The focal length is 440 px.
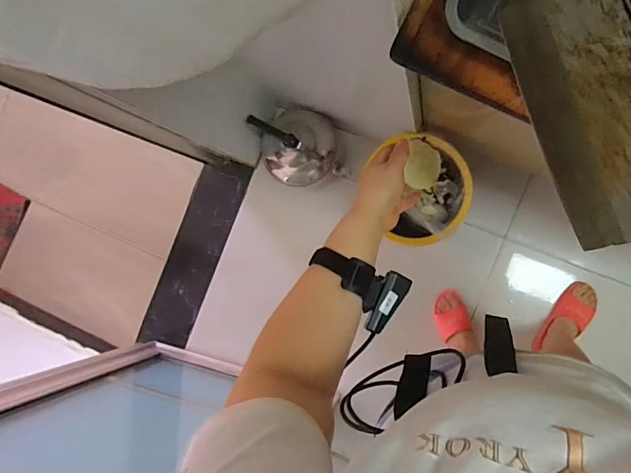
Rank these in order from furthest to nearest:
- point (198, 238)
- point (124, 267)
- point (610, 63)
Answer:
point (124, 267) → point (198, 238) → point (610, 63)

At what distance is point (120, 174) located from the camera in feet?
5.91

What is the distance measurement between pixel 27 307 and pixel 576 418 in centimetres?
189.9

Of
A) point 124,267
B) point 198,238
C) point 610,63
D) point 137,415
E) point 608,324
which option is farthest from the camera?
point 124,267

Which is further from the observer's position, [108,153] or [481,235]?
[108,153]

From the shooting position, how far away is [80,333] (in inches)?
66.55

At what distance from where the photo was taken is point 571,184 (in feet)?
0.99

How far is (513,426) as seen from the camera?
263 mm

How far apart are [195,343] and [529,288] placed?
1.12 meters

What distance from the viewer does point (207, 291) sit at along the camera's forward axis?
5.189ft

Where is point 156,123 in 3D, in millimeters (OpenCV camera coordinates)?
(-416, -300, 1236)

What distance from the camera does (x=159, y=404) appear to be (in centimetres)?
146.9

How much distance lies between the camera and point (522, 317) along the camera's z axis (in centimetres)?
126.2

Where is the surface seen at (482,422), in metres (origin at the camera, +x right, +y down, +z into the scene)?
(0.106, 0.118, 0.268)

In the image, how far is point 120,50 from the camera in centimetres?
28.0

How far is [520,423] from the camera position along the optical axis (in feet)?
0.87

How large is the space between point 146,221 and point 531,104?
5.498ft

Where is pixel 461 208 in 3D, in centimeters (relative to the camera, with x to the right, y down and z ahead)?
(36.5, -6.9, 106.0)

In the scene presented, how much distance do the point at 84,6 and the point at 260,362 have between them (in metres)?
0.29

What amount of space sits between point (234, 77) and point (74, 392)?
3.288 ft

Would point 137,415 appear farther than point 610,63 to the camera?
Yes

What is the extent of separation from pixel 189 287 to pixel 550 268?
3.915 feet

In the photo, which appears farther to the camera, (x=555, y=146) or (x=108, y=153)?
(x=108, y=153)
